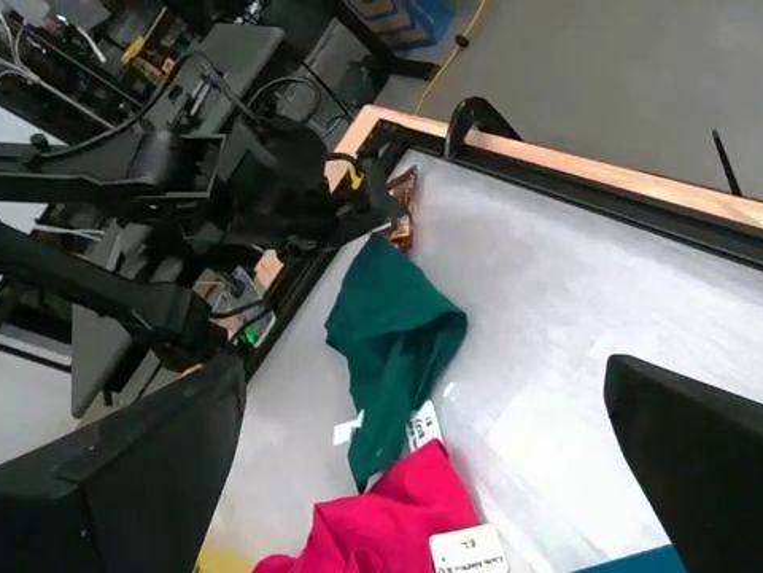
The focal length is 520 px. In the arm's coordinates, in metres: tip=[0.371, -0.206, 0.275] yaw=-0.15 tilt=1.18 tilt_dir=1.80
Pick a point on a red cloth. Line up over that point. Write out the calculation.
Red cloth: at (380, 518)
Where the gripper would land: (758, 569)
Gap right in the image ≈ -0.237 m
Gap up in the image ≈ 0.060 m
Image right, in the arm's axes = (cos(yaw), sin(yaw)) = (cos(-0.15), sin(-0.15)) = (0.989, -0.149)
Image up, in the arm's axes = (-sin(yaw), cos(yaw)) = (0.149, 0.989)
Move = gap right * image right + gap up * image up = -0.237 * (0.989, -0.149) + 0.060 * (0.149, 0.989) = (-0.225, 0.095) m
Goal = tip + move = (0.371, -0.206) + (-0.225, 0.095) = (0.146, -0.111) m
Length of the move = sqrt((-0.225)^2 + 0.095^2) = 0.244 m
Lined up before moving (within 0.02 m)? 0.244 >= 0.02, so no
